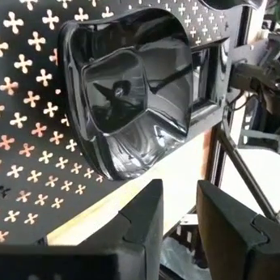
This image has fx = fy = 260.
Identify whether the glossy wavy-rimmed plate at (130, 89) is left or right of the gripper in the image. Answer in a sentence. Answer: For alignment with the glossy wavy-rimmed plate at (130, 89), the direction of travel is left.
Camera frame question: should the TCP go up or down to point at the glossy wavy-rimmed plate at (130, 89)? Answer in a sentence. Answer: To be aimed dead at the glossy wavy-rimmed plate at (130, 89), I should move in my camera view up.
